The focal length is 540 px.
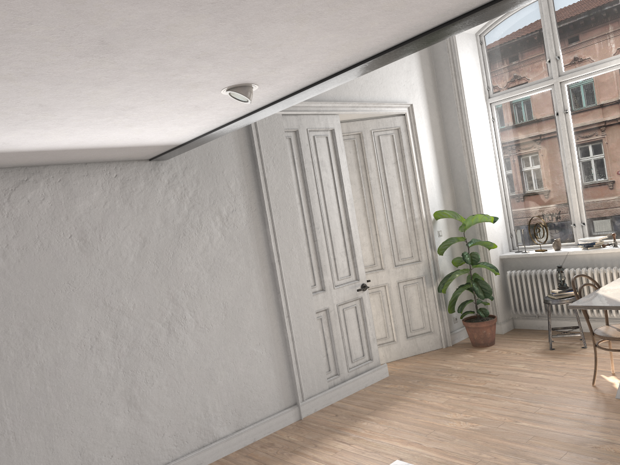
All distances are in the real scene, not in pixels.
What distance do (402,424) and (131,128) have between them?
10.2 feet

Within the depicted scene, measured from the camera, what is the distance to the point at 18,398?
11.4ft

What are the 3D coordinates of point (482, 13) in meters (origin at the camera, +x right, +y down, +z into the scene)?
(0.64, -0.84, 2.00)

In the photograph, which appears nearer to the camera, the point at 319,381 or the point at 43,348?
the point at 43,348

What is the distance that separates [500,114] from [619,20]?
5.19 feet

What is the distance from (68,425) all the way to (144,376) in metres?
0.60

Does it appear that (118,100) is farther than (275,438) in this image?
No

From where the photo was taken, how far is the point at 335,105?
553 centimetres

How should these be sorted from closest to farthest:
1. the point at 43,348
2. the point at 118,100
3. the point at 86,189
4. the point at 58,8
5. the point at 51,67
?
1. the point at 58,8
2. the point at 51,67
3. the point at 118,100
4. the point at 43,348
5. the point at 86,189

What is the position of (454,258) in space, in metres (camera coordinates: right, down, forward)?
(1.73, 0.26, 6.45)

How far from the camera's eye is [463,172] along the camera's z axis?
6664mm

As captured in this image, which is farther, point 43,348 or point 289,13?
point 43,348

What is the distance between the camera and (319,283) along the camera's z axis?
5280 millimetres

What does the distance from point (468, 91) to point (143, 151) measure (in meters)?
4.32

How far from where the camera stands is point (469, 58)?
662cm

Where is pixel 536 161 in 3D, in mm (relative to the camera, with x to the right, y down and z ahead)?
(2733, -906, 6470)

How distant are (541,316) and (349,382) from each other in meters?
2.69

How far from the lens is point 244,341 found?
4.62 m

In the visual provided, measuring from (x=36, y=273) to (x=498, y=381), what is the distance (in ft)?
13.2

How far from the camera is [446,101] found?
669 centimetres

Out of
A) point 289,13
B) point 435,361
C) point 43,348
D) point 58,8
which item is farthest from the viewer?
point 435,361

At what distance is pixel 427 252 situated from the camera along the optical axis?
20.9 ft

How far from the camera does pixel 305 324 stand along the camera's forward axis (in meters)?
5.07
